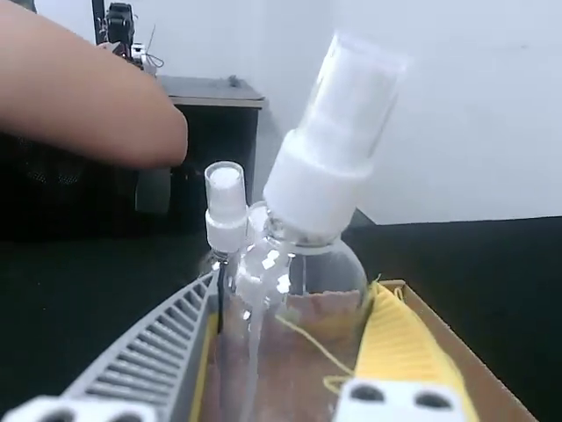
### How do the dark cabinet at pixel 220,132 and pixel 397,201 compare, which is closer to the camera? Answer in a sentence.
Looking at the dark cabinet at pixel 220,132 and pixel 397,201, what sits nearer the lens is pixel 397,201.

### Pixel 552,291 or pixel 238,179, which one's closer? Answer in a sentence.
Comparing how far pixel 238,179 and pixel 552,291 are from the camera, the nearer is pixel 238,179.

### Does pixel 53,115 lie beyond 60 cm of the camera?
No

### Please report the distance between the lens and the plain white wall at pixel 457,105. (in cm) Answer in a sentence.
The z-distance from the camera to the plain white wall at pixel 457,105 is 87.3 cm.

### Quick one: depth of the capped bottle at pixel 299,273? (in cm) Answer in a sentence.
The capped bottle at pixel 299,273 sits 10.0 cm from the camera.

